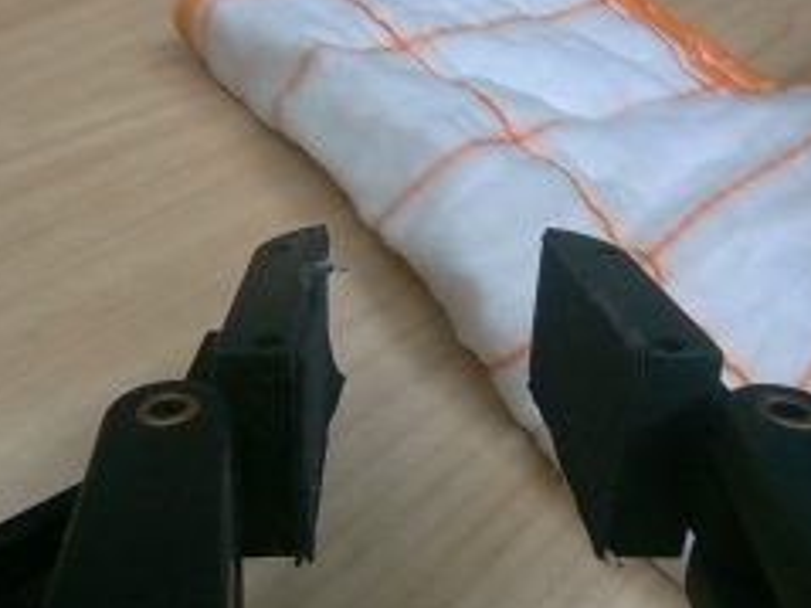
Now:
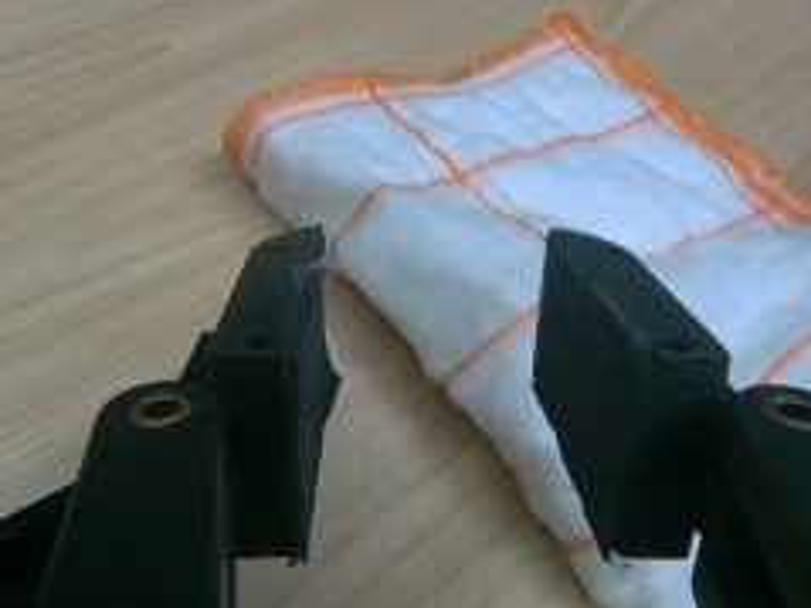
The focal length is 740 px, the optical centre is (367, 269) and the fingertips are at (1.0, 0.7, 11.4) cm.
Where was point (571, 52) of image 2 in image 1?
out of view
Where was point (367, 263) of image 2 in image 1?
[305, 117]
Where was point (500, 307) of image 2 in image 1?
[430, 150]
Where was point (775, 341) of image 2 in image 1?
[704, 189]
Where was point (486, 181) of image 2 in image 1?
[429, 50]
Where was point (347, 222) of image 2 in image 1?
[288, 83]
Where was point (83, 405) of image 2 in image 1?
[36, 254]
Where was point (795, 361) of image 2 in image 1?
[722, 204]
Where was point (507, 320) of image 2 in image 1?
[435, 161]
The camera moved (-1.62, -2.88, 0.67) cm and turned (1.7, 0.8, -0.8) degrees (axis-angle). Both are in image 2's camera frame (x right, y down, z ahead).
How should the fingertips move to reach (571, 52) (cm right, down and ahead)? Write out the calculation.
Same point in image 1: out of view, so can't triangulate
Estimated depth ≈ 23.8 cm
Right of the camera = (x - centre x) * depth / focal length = (571 - 367) * 23.8 / 740 = 6.6 cm
Down from the camera = (y - centre y) * depth / focal length = (52 - 269) * 23.8 / 740 = -7.0 cm
Offset = (right, down, depth) - fingertips = (6.6, -7.0, 23.8) - (1.0, 0.7, 11.4) = (5.6, -7.7, 12.4) cm
Between the fingers? no
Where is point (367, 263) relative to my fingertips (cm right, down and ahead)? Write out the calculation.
Same point in image 1: (305, 117)
Lens distortion: small
Corrected for the turn = (305, 117) rotated by (-1.7, -0.8, 0.8) degrees = (297, 139)
Parallax in y = 139 - 263 = -124 px
Pixels from centre = 139 - 269 = -130 px
Depth = (focal length * move down - pixels from centre * move ahead) / parallax = (740 * (-2.88) - (-130) * 0.67) / (-124) = (-2131.2 - (-87.1)) / (-124) = -2044.1 / (-124) = 16.5 cm
Right of the camera = (x - centre x) * depth / focal length = (367 - 367) * 16.5 / 740 = 0.0 cm
Down from the camera = (y - centre y) * depth / focal length = (263 - 269) * 16.5 / 740 = -0.1 cm
Offset = (right, down, depth) - fingertips = (0.0, -0.1, 16.5) - (1.0, 0.7, 11.4) = (-1.0, -0.8, 5.1) cm
Between the fingers? no
